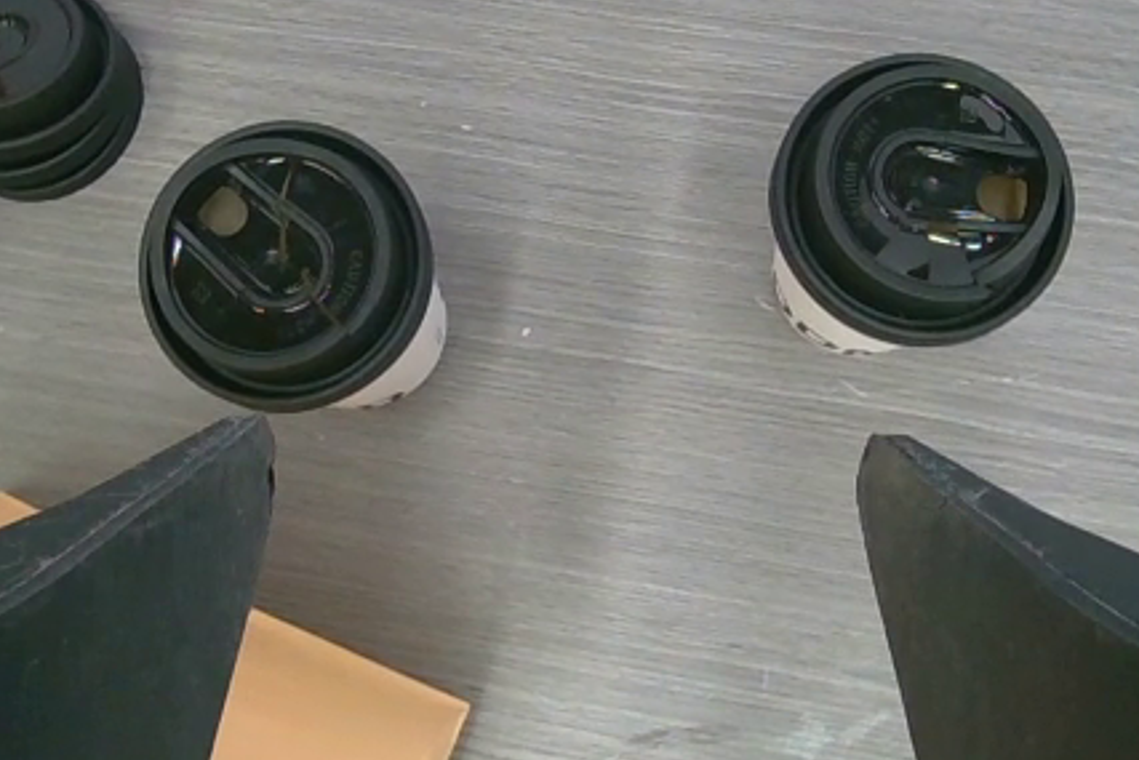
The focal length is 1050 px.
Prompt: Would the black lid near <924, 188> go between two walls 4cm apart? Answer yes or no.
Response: no

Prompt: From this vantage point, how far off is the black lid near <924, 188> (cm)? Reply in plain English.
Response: Roughly 29.9cm.

